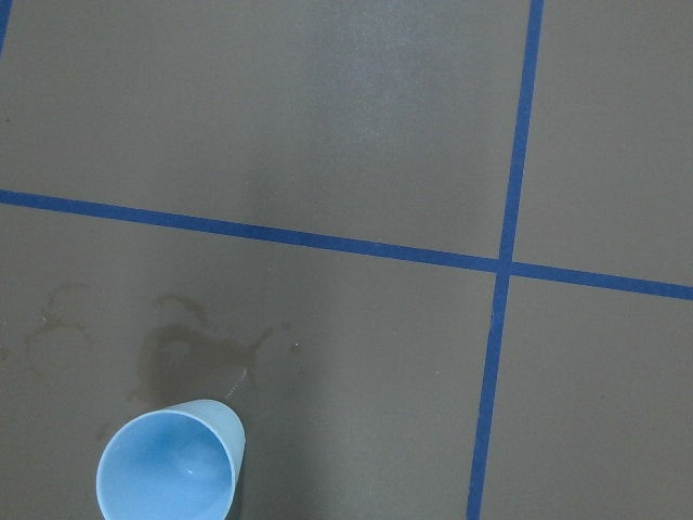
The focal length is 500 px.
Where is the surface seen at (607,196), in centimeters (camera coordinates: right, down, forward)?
(19.4, -4.6, 37.0)

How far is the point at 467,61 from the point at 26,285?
0.36 meters

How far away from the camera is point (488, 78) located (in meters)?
0.37

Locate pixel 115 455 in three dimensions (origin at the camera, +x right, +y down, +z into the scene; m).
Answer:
(-0.135, 0.115, 0.290)

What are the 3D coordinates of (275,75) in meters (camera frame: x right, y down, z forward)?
(-0.053, -0.136, 0.371)

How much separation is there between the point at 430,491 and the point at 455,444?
37 millimetres

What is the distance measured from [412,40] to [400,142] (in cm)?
7.8

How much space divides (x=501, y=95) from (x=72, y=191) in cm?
32.5

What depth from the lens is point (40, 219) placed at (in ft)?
1.19

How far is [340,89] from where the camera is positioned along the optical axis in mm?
371

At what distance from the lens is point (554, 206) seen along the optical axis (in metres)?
0.37

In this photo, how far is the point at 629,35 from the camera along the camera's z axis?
0.38 m

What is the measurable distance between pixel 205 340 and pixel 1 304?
149 millimetres

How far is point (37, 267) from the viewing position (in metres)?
0.36

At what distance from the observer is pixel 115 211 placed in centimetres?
36.5

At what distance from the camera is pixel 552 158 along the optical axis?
371 mm

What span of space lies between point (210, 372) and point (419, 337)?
153 millimetres

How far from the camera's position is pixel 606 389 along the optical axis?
362 millimetres
